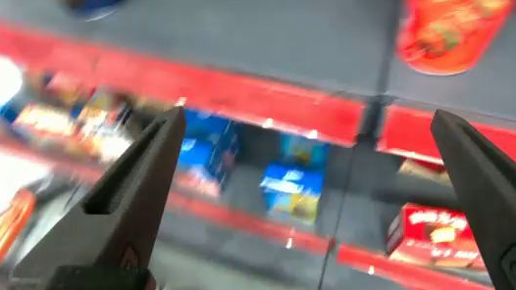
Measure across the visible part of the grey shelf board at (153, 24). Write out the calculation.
Actual span: about 37.8 cm
Opposite edges: (21, 24), (393, 24)
Apparent span = 393 - 21 = 372 px
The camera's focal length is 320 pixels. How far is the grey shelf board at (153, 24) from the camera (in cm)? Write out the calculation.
Distance = focal length * actual span / apparent span = 320 * 37.8 / 372 = 32.5 cm
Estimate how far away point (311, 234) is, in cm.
59.8
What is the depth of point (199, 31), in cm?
32.2
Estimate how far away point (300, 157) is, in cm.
60.2
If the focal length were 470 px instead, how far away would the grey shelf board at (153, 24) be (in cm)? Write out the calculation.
Distance = focal length * actual span / apparent span = 470 * 37.8 / 372 = 47.8 cm
